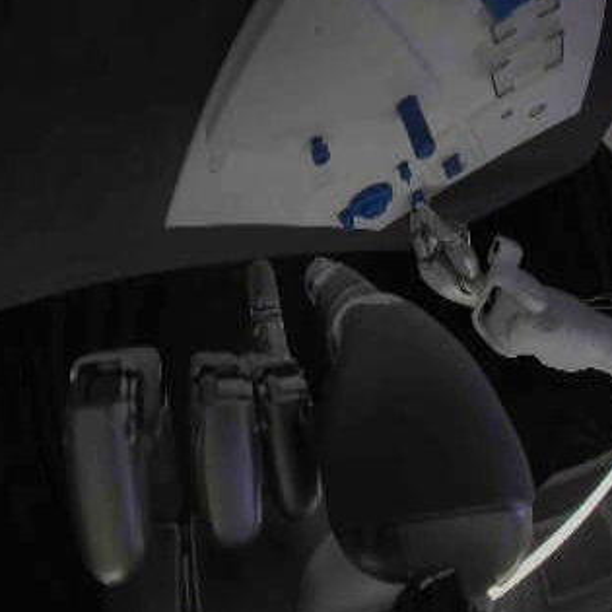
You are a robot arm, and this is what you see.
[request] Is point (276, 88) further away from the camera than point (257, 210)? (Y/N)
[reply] N
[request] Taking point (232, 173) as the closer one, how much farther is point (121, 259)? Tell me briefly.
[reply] by 4.6 cm
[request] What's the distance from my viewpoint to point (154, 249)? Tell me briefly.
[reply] About 26.1 cm.
